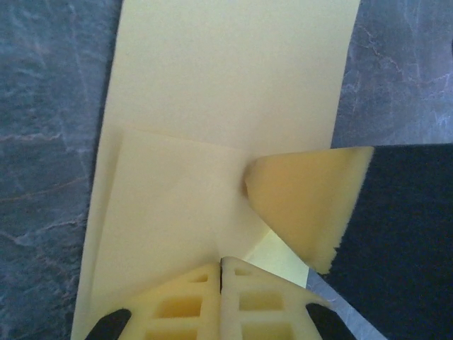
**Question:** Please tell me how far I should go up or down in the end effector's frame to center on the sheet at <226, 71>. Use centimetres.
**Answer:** 6.2 cm up

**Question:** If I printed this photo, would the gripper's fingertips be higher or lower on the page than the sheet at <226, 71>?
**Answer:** lower

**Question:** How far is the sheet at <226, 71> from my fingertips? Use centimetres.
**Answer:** ~6.6 cm

